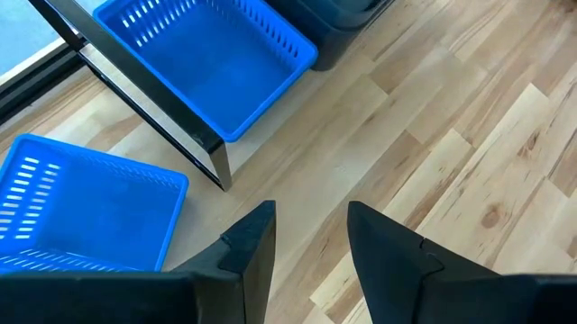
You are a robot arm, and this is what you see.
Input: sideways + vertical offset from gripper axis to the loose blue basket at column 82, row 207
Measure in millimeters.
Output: Shift 226mm to the left and 89mm down.
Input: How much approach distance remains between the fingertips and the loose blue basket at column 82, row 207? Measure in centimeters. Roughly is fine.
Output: Close to 17cm.
